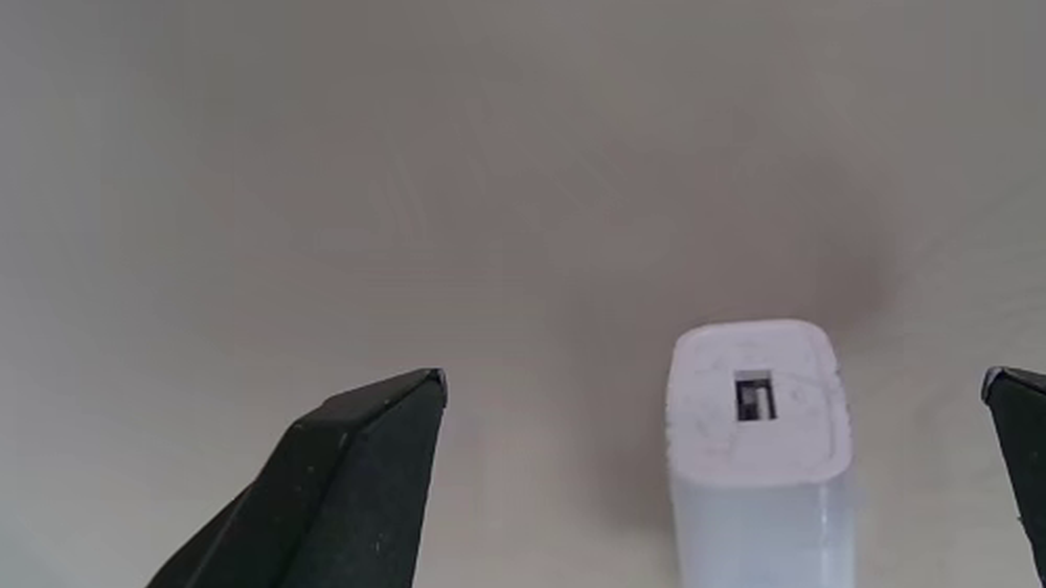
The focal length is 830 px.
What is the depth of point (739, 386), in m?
0.11
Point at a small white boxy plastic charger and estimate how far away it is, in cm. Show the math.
Position in the image: (762, 540)
Opposite edges: (676, 532), (851, 525)
Span in pixels = √((851 − 676)² + (532 − 525)²) = 175 px
Physical span ≈ 2.2 cm
Distance from the camera = focal length × physical span ÷ span in pixels = 830 × 2.2 ÷ 175 = 10.4 cm
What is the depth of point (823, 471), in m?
0.10
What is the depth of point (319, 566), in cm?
6.6
